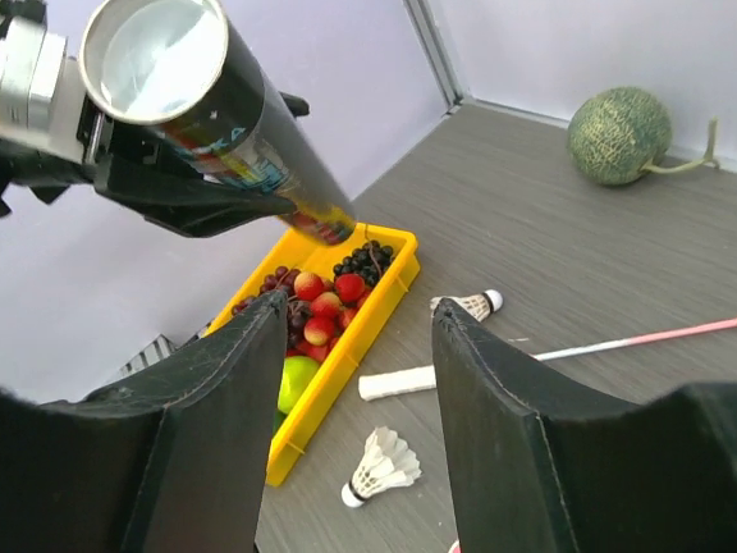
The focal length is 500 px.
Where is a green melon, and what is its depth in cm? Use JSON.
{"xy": [618, 140], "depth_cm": 58.1}
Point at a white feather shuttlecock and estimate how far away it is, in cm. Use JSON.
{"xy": [388, 466], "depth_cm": 50.8}
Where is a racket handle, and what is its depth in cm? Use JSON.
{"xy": [420, 379], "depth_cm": 57.7}
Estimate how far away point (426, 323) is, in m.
0.653
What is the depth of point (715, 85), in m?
0.561
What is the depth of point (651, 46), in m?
0.591
